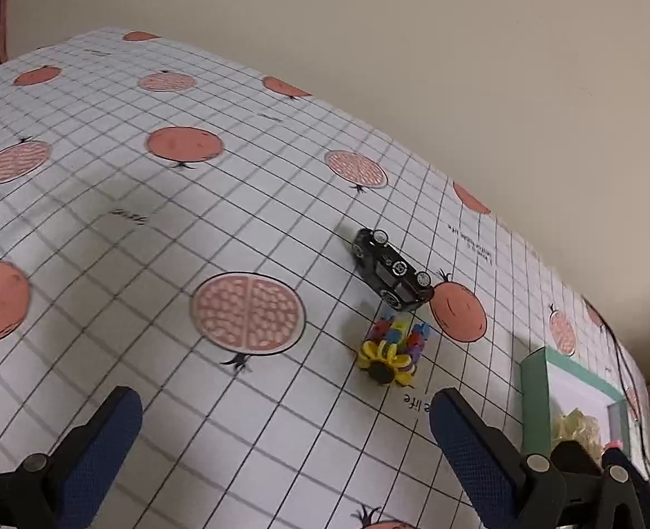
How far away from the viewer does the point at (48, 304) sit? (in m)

0.155 m

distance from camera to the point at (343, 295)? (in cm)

24.7 cm

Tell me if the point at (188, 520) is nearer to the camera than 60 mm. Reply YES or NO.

NO

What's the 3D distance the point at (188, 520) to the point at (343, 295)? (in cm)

17.9 cm

